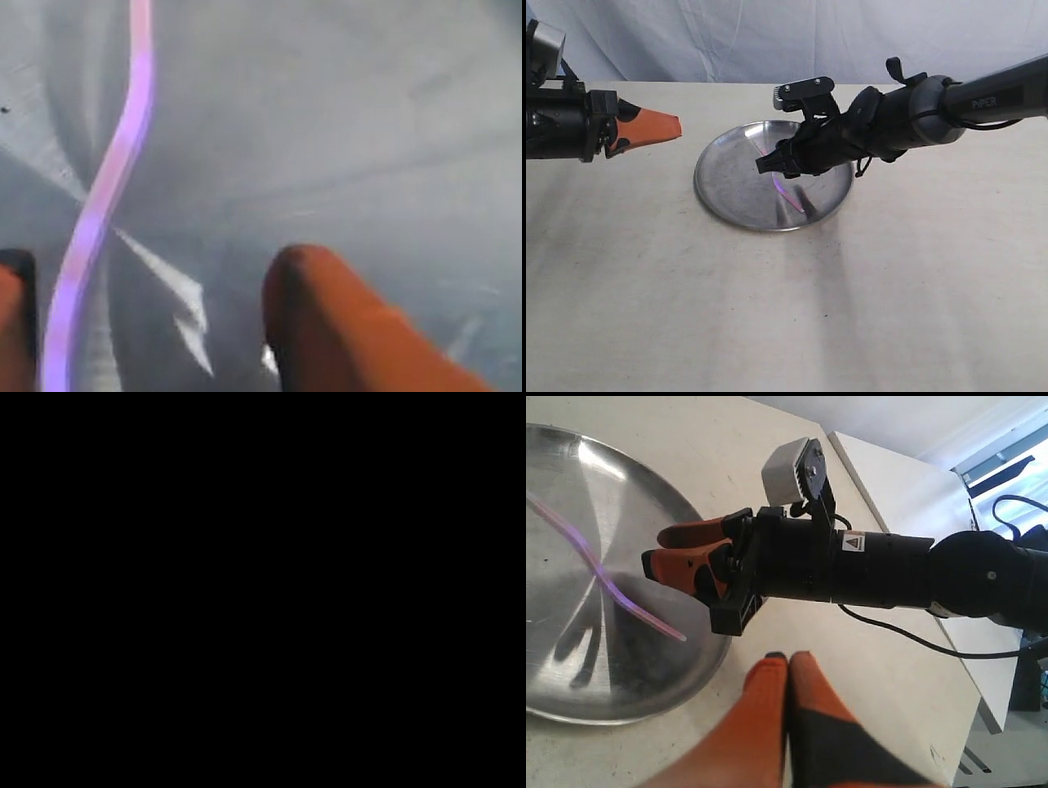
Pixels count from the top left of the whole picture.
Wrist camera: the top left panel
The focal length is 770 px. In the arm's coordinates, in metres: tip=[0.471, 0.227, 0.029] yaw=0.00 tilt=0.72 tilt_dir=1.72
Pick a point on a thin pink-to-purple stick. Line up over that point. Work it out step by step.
Thin pink-to-purple stick: at (121, 142)
Where the gripper would land: (186, 325)
Offset right in the image ~ -0.015 m
Offset up in the image ~ 0.040 m
Image right, in the arm's axes = (cos(yaw), sin(yaw)) = (cos(0.00), sin(0.00)) = (1.000, 0.000)
Image up, in the arm's axes = (-sin(yaw), cos(yaw)) = (0.000, 1.000)
Move = offset right * image right + offset up * image up = -0.015 * (1.000, 0.000) + 0.040 * (0.000, 1.000) = (-0.015, 0.040) m
Target = tip + move = (0.471, 0.227) + (-0.015, 0.040) = (0.456, 0.267) m
Distance to move = sqrt((-0.015)**2 + 0.040**2) = 0.043 m
Already lined up (within 0.02 m)? 0.043 >= 0.02, so no
